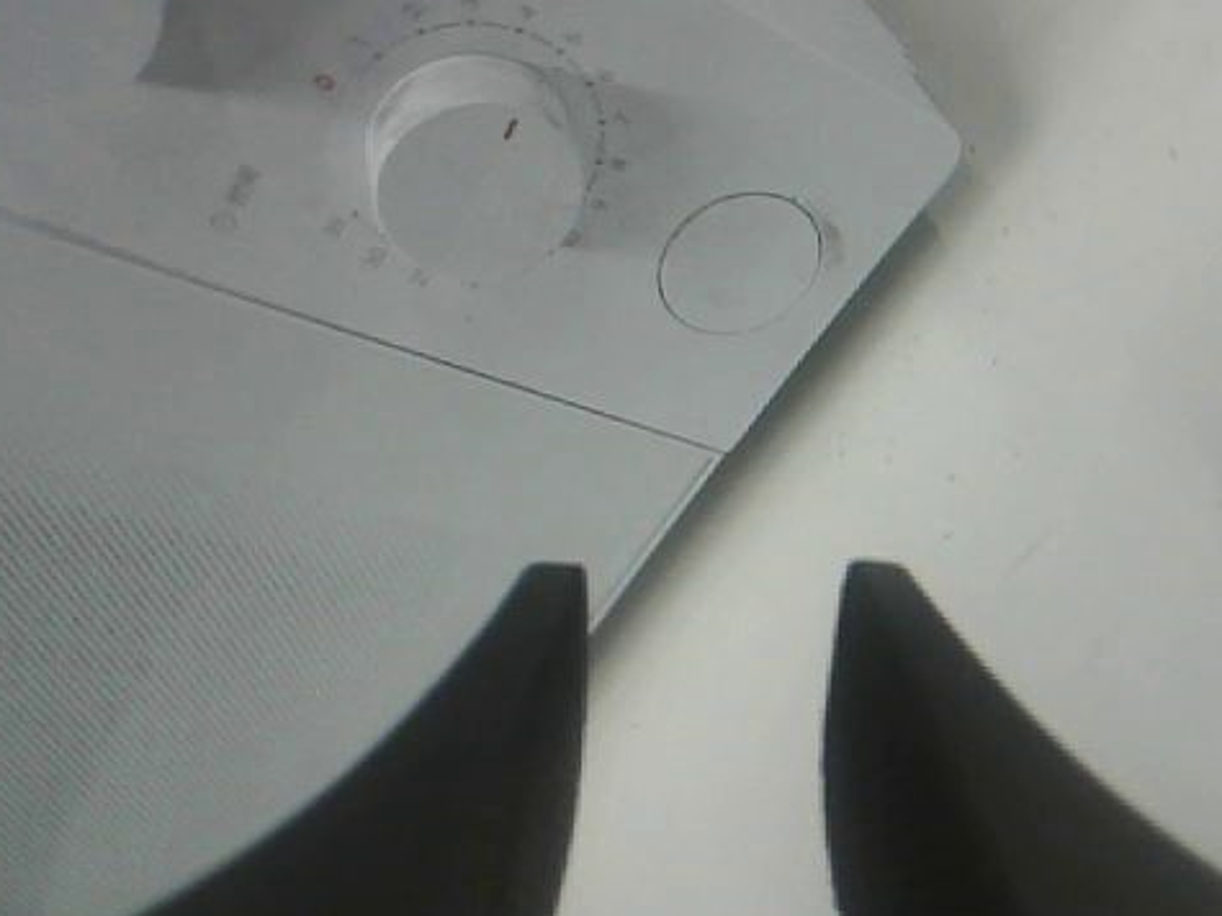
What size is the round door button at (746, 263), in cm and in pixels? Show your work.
True span ≈ 3.5 cm
Edge pixels: (659, 263), (819, 263)
Span in pixels = 819 - 659 = 160 px
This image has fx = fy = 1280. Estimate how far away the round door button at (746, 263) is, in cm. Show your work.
Distance from the camera = focal length × true span / span in pixels = 1280 × 3.5 / 160 = 28.0 cm
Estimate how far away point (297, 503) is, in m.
0.28
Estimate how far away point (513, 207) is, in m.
0.23
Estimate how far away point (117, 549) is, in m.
0.27
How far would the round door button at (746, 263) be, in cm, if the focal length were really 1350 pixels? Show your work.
Distance from the camera = focal length × true span / span in pixels = 1350 × 3.5 / 160 = 29.5 cm
